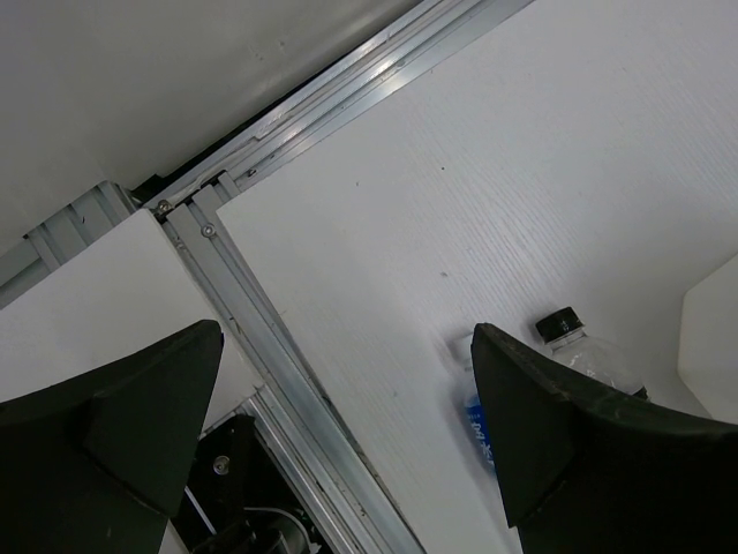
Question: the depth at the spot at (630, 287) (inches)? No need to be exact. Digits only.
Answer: 14

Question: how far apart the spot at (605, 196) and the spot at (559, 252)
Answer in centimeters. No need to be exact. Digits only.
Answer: 6

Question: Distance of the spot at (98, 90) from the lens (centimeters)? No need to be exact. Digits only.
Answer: 31

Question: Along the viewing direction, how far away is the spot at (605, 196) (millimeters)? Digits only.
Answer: 364

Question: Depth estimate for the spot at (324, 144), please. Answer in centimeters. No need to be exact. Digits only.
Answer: 39

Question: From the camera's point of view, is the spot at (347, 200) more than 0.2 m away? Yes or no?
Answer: yes

